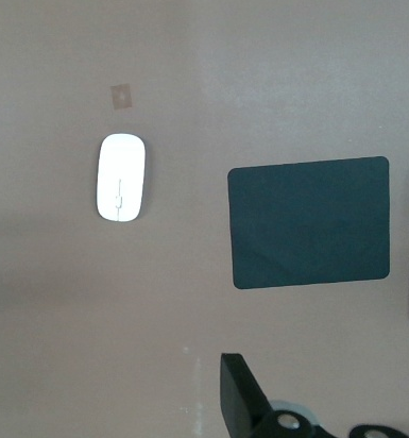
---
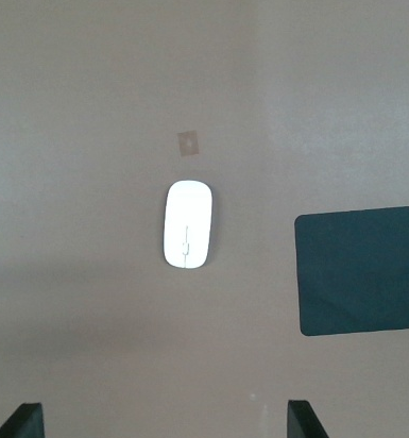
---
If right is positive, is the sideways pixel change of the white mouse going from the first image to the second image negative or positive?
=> Positive.
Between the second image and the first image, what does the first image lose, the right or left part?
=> Left.
